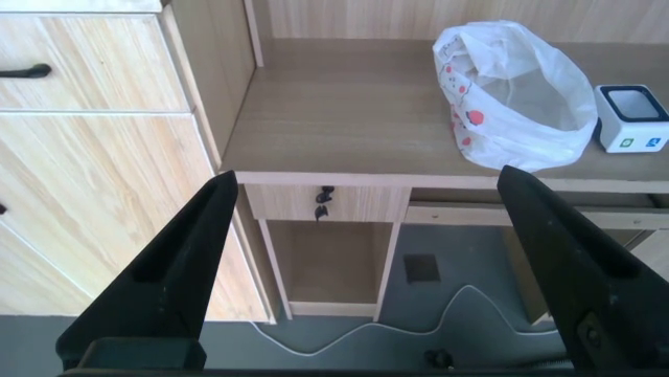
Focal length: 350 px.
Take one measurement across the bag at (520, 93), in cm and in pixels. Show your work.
Real size: about 24.8 cm
Edges: (450, 107), (588, 80)
Size in the image = sqrt((588 - 450)^2 + (107 - 80)^2) = 141 px
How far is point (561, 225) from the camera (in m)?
0.096
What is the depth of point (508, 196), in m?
0.126
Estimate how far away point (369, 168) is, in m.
0.562
